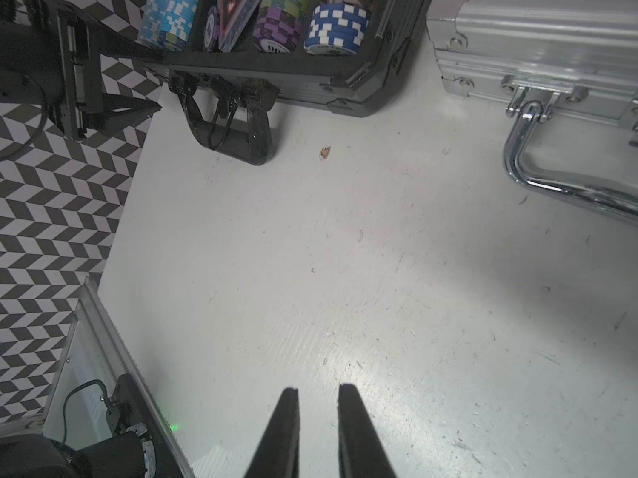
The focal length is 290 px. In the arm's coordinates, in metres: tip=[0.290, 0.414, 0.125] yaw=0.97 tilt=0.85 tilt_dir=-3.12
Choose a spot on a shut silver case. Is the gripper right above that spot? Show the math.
Shut silver case: at (560, 29)
Where the gripper would land: (393, 347)
Gap right in the image ≈ 0.087 m
Gap up in the image ≈ 0.128 m
Image right, in the arm's axes = (cos(yaw), sin(yaw)) = (cos(0.97), sin(0.97)) = (0.565, 0.825)
Image up, in the arm's axes = (-sin(yaw), cos(yaw)) = (-0.825, 0.565)
Move = gap right * image right + gap up * image up = 0.087 * (0.565, 0.825) + 0.128 * (-0.825, 0.565) = (-0.056, 0.144) m
Target = tip + move = (0.290, 0.414) + (-0.056, 0.144) = (0.234, 0.558) m
Length of the move = sqrt((-0.056)^2 + 0.144^2) = 0.155 m
Lined up (within 0.02 m)? 0.155 >= 0.02, so no
